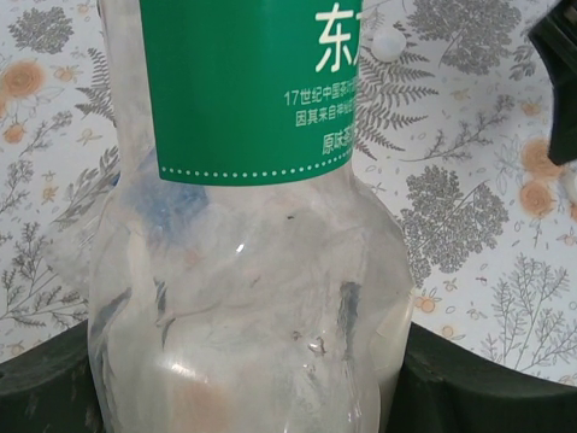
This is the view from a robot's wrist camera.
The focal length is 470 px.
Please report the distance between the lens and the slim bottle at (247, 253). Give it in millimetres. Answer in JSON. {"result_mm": 72}
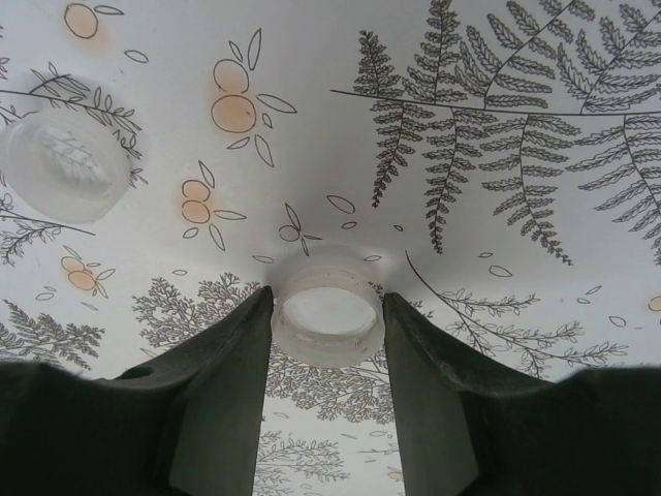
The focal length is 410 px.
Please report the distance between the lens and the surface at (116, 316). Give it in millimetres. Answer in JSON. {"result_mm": 167}
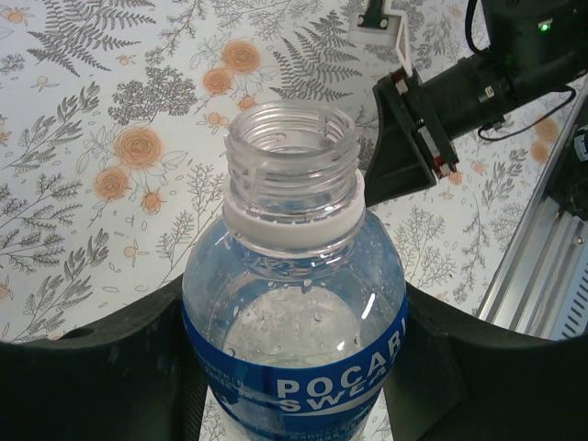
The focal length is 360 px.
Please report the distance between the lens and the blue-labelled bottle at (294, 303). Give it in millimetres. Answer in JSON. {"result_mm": 95}
